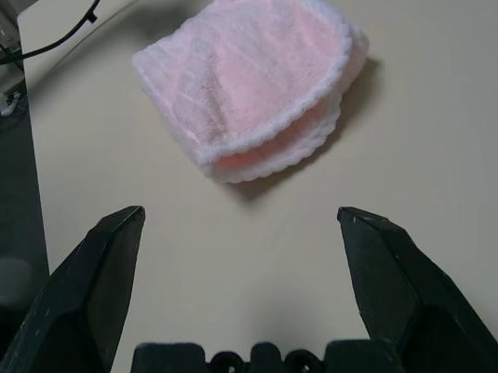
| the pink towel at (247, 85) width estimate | 12.6 centimeters |
